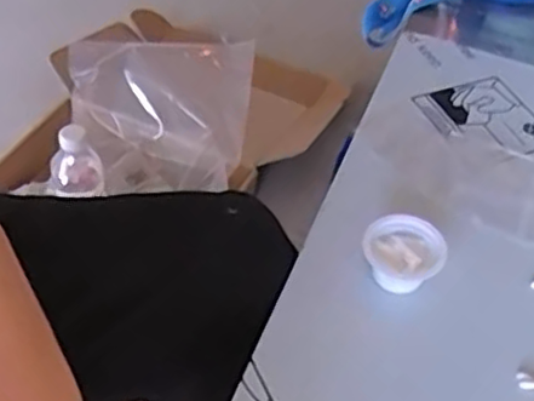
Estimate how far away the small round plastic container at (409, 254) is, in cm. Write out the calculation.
Edge pixels: (363, 254), (447, 254)
True size ≈ 5.6 cm
Size in the image = 447 - 363 = 84 px
Focal length ≈ 770 px
Distance from the camera = focal length · true size / size in the image = 770 · 5.6 / 84 = 51.3 cm
